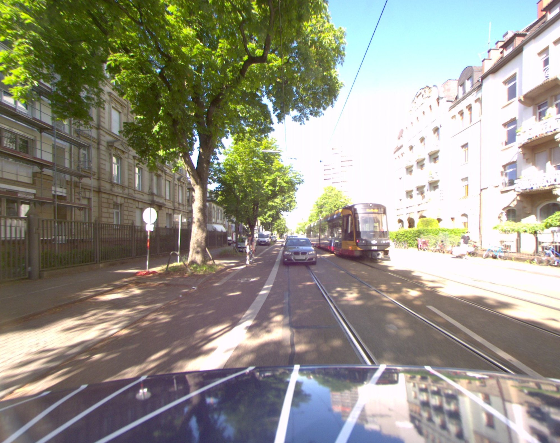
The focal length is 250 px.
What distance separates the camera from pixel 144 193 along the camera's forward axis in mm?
25777

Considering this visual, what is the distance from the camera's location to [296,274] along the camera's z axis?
34.1ft

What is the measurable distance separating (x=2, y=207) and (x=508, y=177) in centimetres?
3388

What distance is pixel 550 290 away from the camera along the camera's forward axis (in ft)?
22.2

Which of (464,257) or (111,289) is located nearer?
(111,289)

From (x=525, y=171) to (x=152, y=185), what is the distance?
1277 inches

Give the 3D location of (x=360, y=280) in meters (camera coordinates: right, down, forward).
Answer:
(2.88, 2.10, 8.65)

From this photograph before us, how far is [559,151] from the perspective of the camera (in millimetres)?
15827

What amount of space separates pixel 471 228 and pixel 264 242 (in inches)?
1062

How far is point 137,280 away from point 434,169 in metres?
32.7

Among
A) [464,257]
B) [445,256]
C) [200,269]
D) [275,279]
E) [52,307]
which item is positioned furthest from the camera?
[445,256]

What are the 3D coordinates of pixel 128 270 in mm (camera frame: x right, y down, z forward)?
(-6657, 2203, 11737)

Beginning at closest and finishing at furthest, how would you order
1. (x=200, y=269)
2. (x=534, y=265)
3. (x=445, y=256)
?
(x=200, y=269) → (x=534, y=265) → (x=445, y=256)

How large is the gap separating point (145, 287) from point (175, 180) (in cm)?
2665

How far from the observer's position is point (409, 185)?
36.2m

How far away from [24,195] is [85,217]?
463cm

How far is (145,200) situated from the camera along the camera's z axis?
83.8ft

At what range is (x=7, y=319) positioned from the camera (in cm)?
514

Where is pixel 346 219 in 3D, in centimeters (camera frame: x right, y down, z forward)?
(396, -10, 1469)

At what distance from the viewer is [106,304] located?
663 centimetres

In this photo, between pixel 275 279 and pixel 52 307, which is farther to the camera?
pixel 275 279

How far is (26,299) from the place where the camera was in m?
6.64

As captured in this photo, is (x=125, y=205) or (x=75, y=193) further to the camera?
(x=125, y=205)
